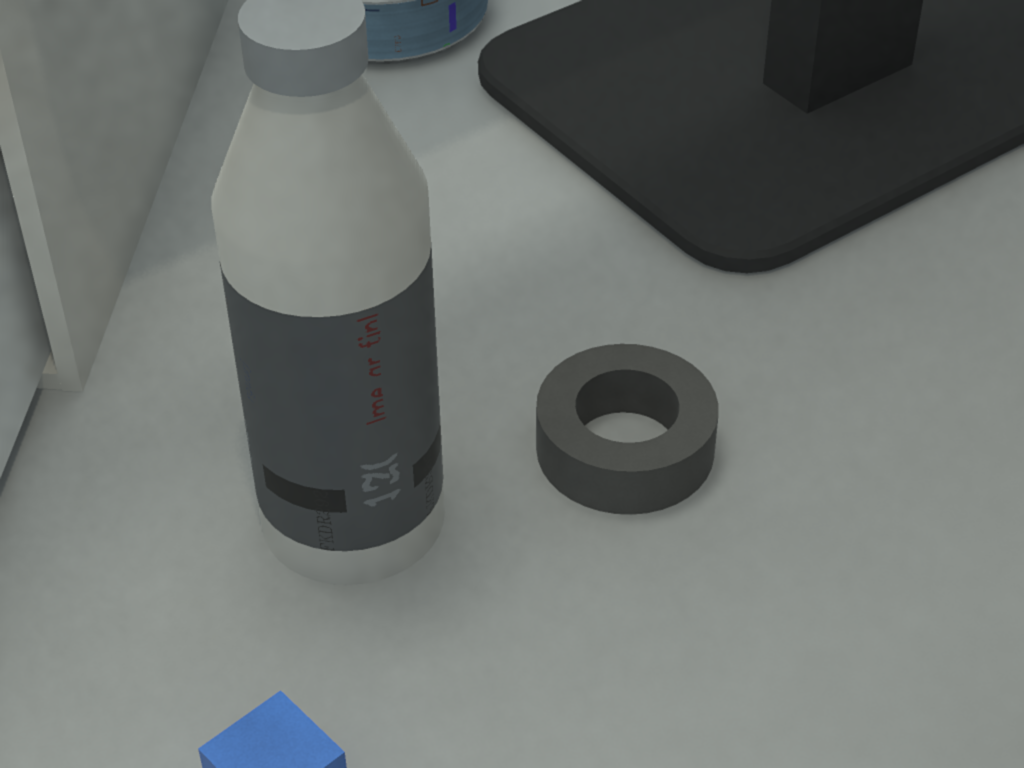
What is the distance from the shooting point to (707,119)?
67.6cm

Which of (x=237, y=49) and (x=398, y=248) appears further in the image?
(x=237, y=49)

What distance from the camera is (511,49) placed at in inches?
28.00

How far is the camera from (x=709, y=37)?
71.6 cm

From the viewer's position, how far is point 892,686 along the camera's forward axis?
1.640 ft

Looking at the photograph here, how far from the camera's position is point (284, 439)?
490 mm

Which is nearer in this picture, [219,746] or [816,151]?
[219,746]

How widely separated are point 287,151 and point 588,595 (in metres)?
0.167

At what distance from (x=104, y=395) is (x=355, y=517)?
123 mm

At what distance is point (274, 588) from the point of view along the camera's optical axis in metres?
0.527

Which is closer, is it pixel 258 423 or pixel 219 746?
pixel 219 746

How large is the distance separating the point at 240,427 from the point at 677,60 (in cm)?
24.4

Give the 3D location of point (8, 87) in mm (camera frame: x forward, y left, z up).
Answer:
(505, 141, 83)

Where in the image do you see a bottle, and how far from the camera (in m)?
[330, 301], 0.452 m

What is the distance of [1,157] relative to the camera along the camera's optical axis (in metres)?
0.536

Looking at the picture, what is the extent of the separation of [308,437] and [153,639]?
0.263 ft

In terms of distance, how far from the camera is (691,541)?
0.539m

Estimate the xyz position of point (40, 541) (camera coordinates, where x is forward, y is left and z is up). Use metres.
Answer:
(0.541, 0.141, -0.047)
